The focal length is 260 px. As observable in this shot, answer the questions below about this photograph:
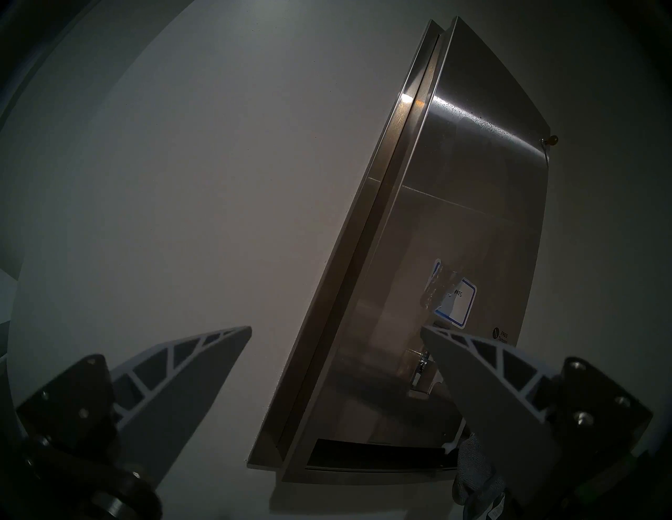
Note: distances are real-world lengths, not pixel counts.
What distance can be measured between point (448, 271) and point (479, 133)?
20.1 centimetres

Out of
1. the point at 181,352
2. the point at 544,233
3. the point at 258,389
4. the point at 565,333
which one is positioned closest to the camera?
the point at 181,352

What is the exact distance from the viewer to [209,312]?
23.5cm

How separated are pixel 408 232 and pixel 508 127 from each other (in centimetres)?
28.2

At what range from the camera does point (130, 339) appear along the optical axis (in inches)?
8.04

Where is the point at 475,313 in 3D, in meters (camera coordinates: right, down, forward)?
(0.182, 0.067, 0.317)

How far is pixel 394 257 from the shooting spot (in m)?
0.260

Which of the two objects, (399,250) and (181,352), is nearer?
(181,352)

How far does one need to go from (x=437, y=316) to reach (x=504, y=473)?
0.240 meters

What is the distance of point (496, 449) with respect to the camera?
0.206 ft

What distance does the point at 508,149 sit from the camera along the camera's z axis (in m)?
0.356

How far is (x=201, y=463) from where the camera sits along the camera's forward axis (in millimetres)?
225

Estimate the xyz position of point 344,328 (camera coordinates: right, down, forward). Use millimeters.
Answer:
(9, 64, 238)

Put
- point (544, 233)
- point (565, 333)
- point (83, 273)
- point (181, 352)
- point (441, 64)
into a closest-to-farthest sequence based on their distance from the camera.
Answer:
point (181, 352) < point (83, 273) < point (441, 64) < point (544, 233) < point (565, 333)

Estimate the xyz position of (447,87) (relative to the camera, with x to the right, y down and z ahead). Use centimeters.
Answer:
(14.6, -22.6, 29.9)

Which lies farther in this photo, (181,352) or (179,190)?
(179,190)

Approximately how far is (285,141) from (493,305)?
0.339 meters

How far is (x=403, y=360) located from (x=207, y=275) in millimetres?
219

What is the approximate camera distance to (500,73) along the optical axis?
1.183ft

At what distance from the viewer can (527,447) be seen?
0.052m

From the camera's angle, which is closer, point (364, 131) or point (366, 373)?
point (366, 373)

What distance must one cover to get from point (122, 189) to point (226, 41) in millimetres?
194

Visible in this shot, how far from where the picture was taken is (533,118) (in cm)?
40.3
